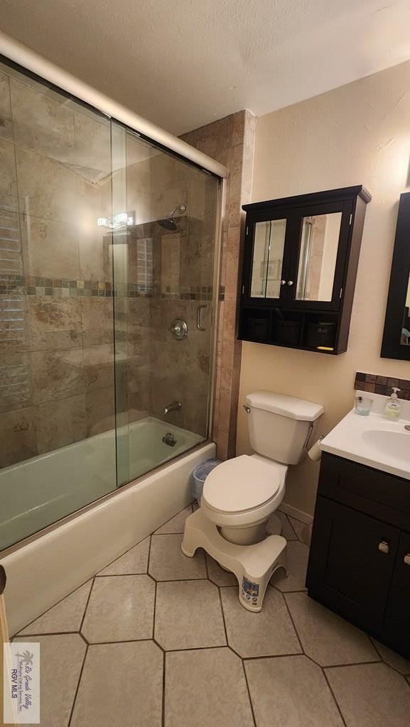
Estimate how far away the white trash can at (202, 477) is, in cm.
208.4
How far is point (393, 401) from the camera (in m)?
1.53
